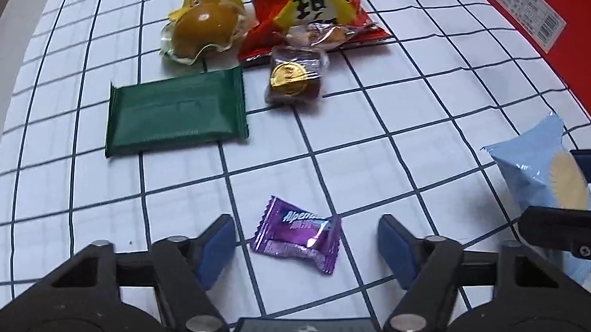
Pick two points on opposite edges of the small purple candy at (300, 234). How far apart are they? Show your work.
True size ≈ 3.9 cm
Endpoints: (260, 222), (338, 246)
Size in the image = √((338 − 260)² + (246 − 222)²) = 82 px
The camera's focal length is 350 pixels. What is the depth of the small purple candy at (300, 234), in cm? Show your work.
Distance = focal length × true size / size in the image = 350 × 3.9 / 82 = 16.6 cm
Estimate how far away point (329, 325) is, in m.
0.06
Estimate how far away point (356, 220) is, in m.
0.17
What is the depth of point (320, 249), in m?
0.15
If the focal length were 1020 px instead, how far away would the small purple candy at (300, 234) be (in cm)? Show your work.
Distance = focal length × true size / size in the image = 1020 × 3.9 / 82 = 48.5 cm
